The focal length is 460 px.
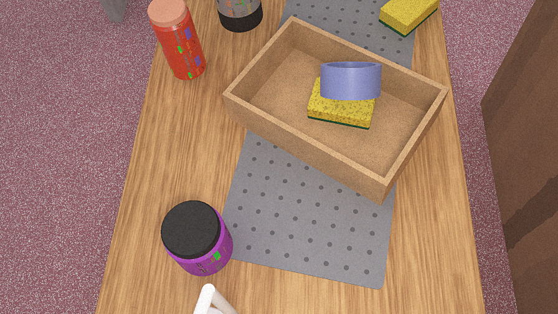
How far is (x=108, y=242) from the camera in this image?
1.535 m

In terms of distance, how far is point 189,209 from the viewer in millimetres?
632

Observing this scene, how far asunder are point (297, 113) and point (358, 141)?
0.117 m

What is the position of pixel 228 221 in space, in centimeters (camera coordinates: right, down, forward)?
(-7.9, 10.1, 72.4)

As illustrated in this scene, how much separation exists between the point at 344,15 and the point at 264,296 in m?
0.557

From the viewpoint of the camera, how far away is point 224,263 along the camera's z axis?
0.677m

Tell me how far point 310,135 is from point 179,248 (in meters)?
0.300

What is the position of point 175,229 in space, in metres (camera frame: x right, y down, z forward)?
(-0.138, 0.097, 0.620)

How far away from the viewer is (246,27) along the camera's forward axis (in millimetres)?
900

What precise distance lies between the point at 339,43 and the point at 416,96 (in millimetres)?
156

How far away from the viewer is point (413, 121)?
0.780m

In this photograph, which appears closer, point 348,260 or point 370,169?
point 348,260

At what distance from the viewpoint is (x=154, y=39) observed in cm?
194.4

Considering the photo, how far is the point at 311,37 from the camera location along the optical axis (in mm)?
818

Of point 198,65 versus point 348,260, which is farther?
point 198,65

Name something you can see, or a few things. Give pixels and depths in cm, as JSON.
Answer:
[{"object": "jar", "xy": [197, 238], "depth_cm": 61.2}]

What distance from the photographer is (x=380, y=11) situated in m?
0.871

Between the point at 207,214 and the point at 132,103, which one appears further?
the point at 132,103
